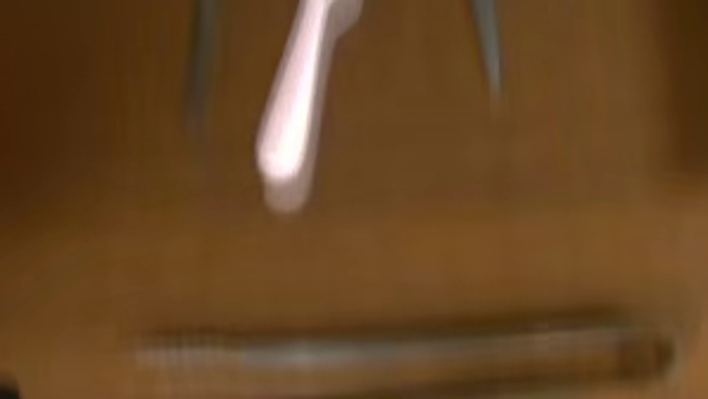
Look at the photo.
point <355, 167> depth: 36.1 centimetres
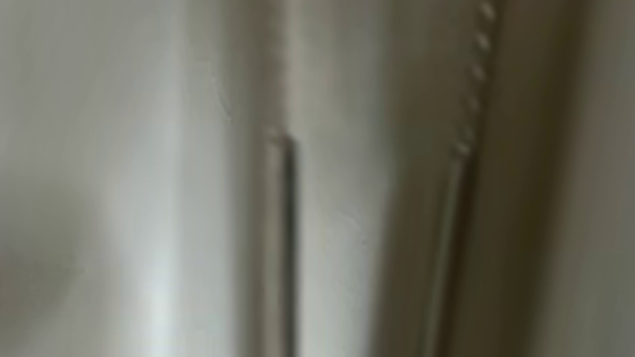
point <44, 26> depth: 14.1 centimetres
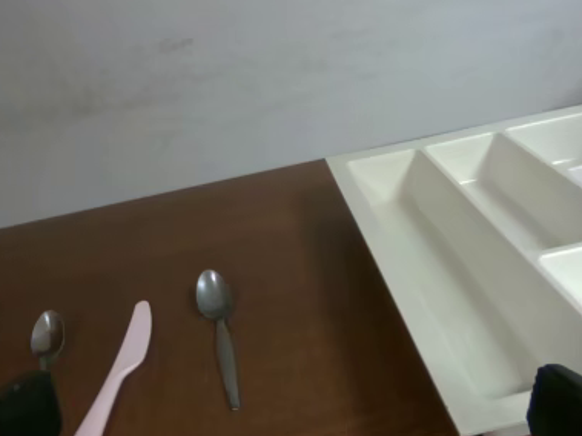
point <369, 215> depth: 40.2 centimetres
